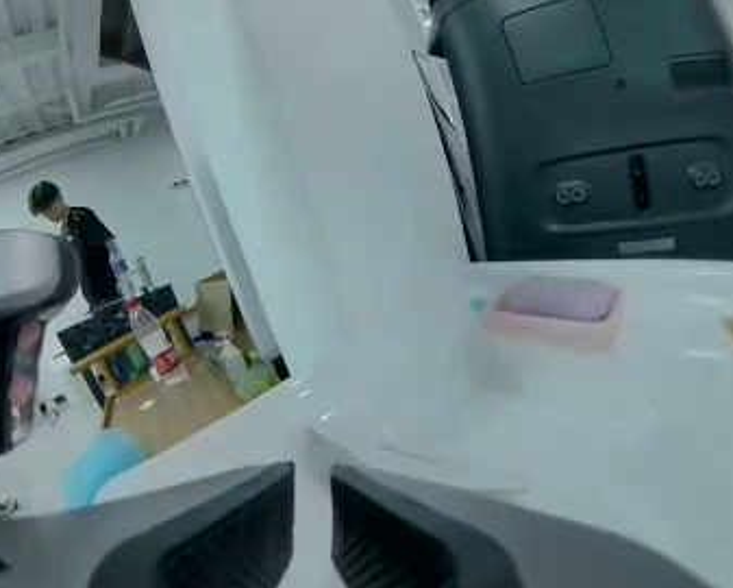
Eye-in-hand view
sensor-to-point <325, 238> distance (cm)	31.8
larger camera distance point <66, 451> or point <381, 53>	point <66, 451>
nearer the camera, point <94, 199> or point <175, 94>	point <175, 94>
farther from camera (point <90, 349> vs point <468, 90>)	point <90, 349>
